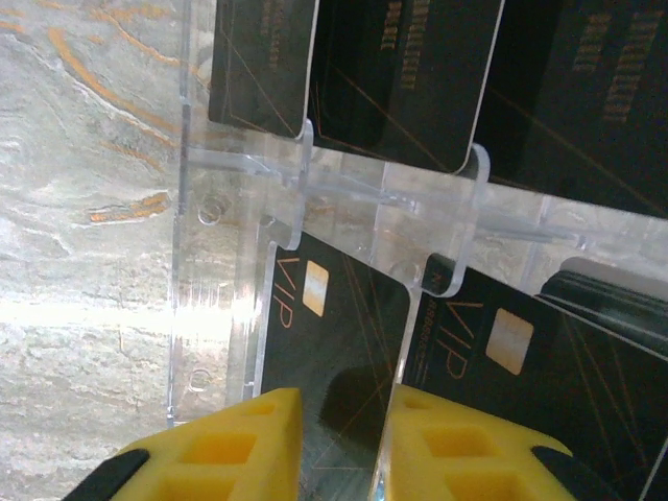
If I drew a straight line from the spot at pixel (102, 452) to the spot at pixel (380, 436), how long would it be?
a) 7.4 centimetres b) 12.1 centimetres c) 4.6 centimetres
b
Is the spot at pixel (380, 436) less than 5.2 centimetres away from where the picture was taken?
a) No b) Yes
a
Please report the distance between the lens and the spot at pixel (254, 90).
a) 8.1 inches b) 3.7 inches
b
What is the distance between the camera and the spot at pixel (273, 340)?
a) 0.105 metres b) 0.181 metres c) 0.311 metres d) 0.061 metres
a
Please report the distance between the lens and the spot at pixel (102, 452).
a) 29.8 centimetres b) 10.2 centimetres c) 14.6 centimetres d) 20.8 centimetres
c
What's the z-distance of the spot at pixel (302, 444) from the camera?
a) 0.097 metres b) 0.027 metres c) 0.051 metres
a
